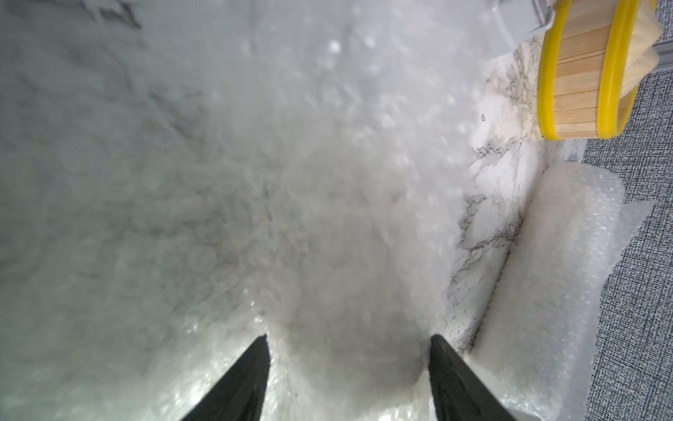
Input: Looking at this frame, how far are the fingertips from the bubble wrap at pixel (x=531, y=354) in centimetres?
Output: 25.0
